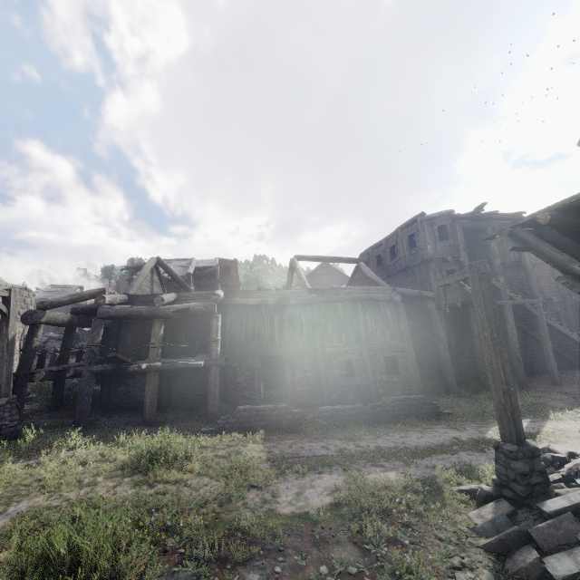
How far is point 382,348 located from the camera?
49.8 feet

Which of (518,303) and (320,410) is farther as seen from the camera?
(518,303)

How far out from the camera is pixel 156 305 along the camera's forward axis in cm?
1178

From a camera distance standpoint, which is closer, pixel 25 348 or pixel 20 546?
pixel 20 546

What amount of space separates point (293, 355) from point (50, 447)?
9.38 metres

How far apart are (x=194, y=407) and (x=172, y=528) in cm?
801

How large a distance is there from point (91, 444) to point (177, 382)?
523cm

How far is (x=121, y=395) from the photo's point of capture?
12812mm

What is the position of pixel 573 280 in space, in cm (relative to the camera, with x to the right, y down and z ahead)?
(572, -19, 586)

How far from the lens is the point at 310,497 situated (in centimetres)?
580

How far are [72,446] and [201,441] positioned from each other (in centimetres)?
346

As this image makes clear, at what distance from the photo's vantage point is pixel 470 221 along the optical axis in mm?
18031

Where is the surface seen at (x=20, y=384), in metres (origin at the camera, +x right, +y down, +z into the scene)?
(-9.84, 3.46, 10.59)

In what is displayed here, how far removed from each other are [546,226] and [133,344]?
15558 millimetres

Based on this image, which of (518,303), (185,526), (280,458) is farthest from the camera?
(518,303)

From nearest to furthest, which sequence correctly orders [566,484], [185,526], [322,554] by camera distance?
1. [322,554]
2. [185,526]
3. [566,484]

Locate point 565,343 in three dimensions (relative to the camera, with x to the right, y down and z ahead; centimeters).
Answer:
(1801, 353, 1898)

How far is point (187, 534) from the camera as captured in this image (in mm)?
4758

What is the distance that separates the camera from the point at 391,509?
5.52 meters

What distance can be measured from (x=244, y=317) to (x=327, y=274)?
22464 mm

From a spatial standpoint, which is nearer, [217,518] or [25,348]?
[217,518]

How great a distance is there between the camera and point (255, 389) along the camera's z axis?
13734 millimetres

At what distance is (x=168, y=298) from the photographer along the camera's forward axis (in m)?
12.5
